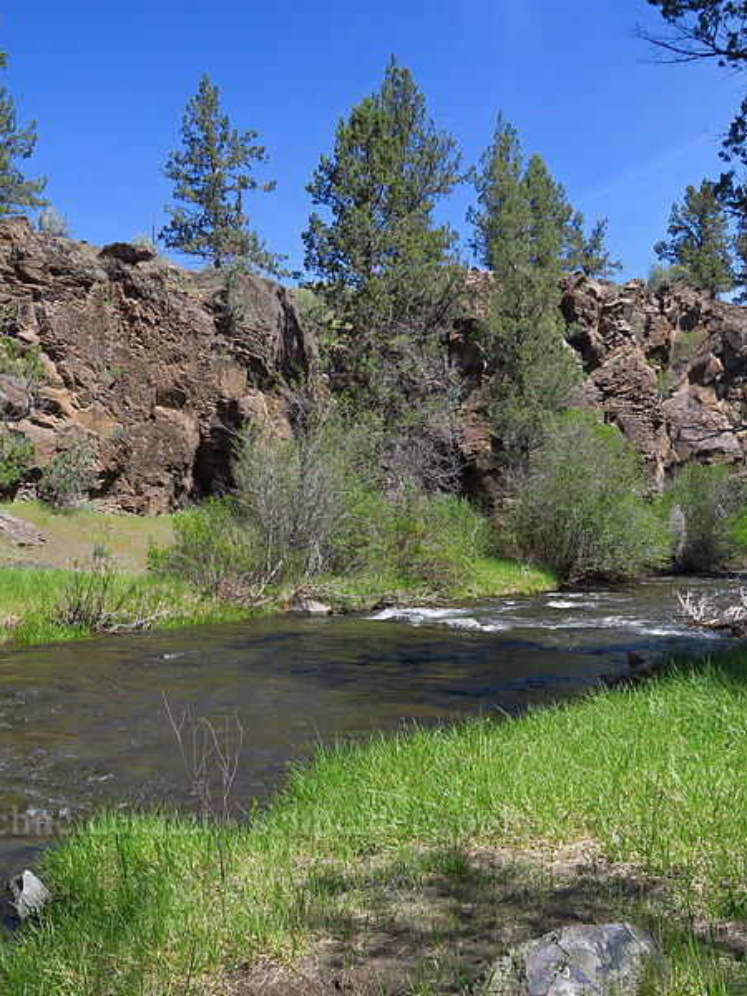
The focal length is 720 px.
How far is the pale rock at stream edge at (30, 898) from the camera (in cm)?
450.0
